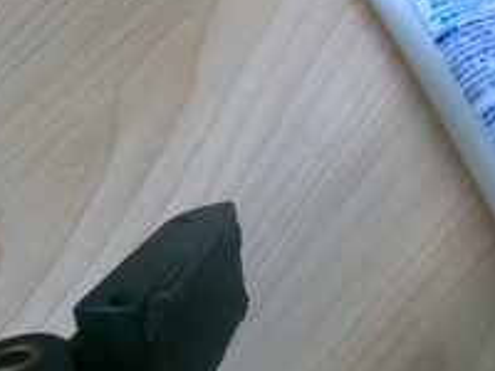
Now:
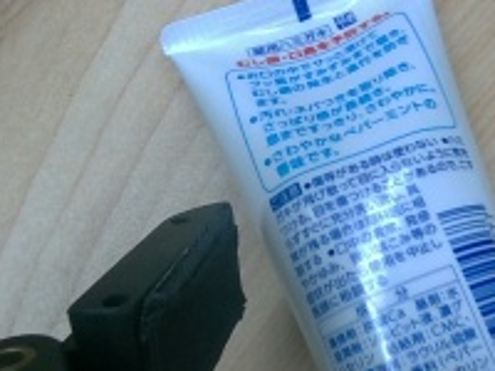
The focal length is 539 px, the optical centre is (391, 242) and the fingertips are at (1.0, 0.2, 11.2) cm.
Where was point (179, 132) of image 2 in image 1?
[351, 30]
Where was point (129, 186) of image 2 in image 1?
[315, 64]
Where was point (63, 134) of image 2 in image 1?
[269, 31]
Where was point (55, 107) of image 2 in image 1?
[264, 14]
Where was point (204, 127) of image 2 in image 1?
[370, 24]
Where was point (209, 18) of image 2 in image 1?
out of view
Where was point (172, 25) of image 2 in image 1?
out of view
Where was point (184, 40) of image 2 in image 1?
out of view
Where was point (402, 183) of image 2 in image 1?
out of view
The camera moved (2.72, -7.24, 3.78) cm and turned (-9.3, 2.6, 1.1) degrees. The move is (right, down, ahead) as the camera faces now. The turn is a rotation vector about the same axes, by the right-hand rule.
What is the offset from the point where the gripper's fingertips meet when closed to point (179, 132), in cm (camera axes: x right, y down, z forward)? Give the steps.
In image 1: (351, 30)
Lens distortion: small
Without the rotation = (351, 30) rotated by (9.3, -2.6, -1.1) degrees = (317, -79)
Parallax in y = -79 − 132 = -211 px
Pixels from centre = -79 − 242 = -321 px
Depth = (focal length × move down − pixels from centre × move ahead) ÷ parallax = (539 × (-7.24) − (-321) × 3.78) ÷ (-211) = (-3902.36 − (-1213.38)) ÷ (-211) = -2688.98 ÷ (-211) = 12.7 cm
Right of the camera = (x − centre x) × depth ÷ focal length = (179 − 391) × 12.7 ÷ 539 = -5.0 cm
Down from the camera = (y − centre y) × depth ÷ focal length = (132 − 242) × 12.7 ÷ 539 = -2.6 cm
From the fingertips = (right, down, depth) − fingertips = (-5.0, -2.6, 12.7) − (1.0, 0.2, 11.2) = (-6.0, -2.8, 1.5) cm
Would closing now pinch that exact spot? no
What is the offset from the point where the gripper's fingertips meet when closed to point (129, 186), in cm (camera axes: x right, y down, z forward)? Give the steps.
In image 1: (315, 64)
Lens distortion: small
Without the rotation = (315, 64) rotated by (9.3, -2.6, -1.1) degrees = (279, -40)
Parallax in y = -40 − 186 = -226 px
Pixels from centre = -40 − 242 = -282 px
Depth = (focal length × move down − pixels from centre × move ahead) ÷ parallax = (539 × (-7.24) − (-282) × 3.78) ÷ (-226) = (-3902.36 − (-1065.96)) ÷ (-226) = -2836.4 ÷ (-226) = 12.6 cm
Right of the camera = (x − centre x) × depth ÷ focal length = (129 − 391) × 12.6 ÷ 539 = -6.1 cm
Down from the camera = (y − centre y) × depth ÷ focal length = (186 − 242) × 12.6 ÷ 539 = -1.3 cm
From the fingertips = (right, down, depth) − fingertips = (-6.1, -1.3, 12.6) − (1.0, 0.2, 11.2) = (-7.1, -1.5, 1.4) cm
Would closing now pinch that exact spot? no
